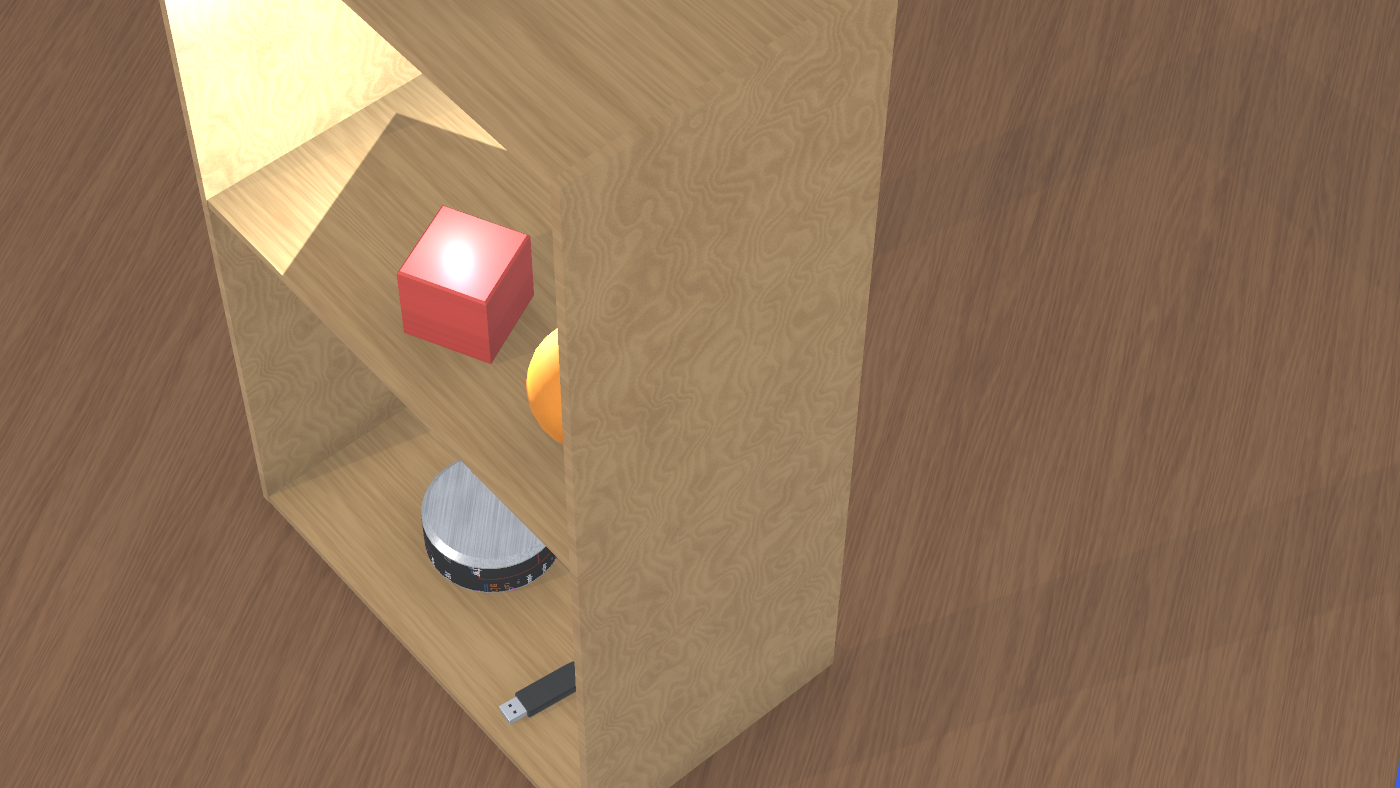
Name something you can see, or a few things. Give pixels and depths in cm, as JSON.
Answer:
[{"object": "can", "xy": [478, 535], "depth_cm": 157.5}, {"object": "plug", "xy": [541, 694], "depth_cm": 154.1}]

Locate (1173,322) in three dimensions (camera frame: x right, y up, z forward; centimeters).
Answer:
(31.1, 4.7, 173.2)

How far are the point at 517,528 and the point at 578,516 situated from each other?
348mm

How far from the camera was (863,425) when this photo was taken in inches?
66.09

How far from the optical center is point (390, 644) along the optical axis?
1576 mm

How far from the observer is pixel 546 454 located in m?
1.31

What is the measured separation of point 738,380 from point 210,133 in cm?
32.7

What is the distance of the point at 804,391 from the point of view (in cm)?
131.5

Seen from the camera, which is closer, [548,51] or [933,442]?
[548,51]

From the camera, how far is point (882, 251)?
1766mm

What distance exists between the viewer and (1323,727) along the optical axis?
60.99 inches

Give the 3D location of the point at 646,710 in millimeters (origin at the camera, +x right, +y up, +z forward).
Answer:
(-29, -171, 1429)

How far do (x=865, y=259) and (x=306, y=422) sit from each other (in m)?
0.47

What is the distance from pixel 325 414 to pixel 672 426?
1.423 ft

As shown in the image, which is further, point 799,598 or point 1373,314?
point 1373,314

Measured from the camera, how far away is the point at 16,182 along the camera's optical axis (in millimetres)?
1795

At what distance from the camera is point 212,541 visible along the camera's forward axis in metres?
1.62

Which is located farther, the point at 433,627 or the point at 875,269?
the point at 875,269
